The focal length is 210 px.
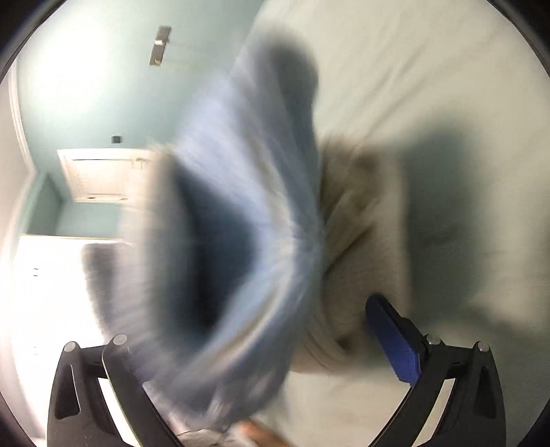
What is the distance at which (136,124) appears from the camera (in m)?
1.329

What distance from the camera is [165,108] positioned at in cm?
131.3

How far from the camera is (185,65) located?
1.038m

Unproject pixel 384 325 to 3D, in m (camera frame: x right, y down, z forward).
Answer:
(0.050, 0.042, 0.084)

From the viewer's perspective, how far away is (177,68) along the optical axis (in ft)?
3.407

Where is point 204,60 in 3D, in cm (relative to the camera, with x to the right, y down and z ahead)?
(-52.1, -124.1, 104.5)

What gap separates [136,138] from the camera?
4.750ft

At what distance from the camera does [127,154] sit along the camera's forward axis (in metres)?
1.549

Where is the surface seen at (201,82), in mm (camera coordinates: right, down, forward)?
(-576, -1148, 1206)

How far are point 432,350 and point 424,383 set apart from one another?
0.061 feet

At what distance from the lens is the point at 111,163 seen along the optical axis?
1.543m

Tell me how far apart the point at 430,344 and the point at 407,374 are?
0.015m

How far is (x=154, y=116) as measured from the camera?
1.338 metres

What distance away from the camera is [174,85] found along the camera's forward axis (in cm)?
116.1
